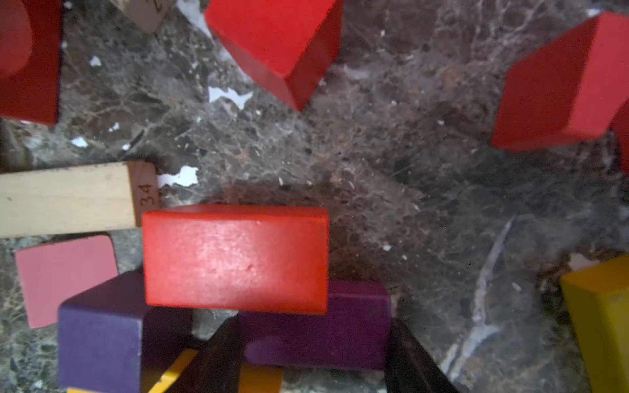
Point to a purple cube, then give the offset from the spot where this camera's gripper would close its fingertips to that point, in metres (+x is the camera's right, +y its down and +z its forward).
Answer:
(98, 340), offset (-0.073, -0.007, -0.021)

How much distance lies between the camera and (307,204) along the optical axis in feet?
0.314

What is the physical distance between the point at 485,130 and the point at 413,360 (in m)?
0.084

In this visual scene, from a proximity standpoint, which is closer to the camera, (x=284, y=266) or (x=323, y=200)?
(x=284, y=266)

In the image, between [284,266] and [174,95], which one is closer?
[284,266]

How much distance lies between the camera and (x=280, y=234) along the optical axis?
0.067m

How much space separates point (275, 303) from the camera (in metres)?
0.069

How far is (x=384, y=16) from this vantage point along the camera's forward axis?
3.39 inches

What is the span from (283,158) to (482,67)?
0.085 metres

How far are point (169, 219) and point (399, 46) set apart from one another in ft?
0.336

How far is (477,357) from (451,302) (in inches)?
1.05

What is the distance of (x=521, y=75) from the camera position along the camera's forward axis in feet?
0.256

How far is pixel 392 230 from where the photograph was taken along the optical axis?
0.094 meters

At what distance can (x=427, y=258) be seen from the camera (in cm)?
9.4

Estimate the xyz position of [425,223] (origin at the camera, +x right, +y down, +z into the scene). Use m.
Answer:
(0.048, 0.008, 0.093)

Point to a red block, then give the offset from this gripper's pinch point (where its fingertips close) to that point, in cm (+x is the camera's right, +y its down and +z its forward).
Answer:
[234, 254], offset (-2.4, -3.5, -2.7)

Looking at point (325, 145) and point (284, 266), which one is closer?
point (284, 266)

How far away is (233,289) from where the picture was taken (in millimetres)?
70

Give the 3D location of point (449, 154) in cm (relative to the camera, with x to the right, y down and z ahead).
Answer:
(5.6, -1.8, 8.9)
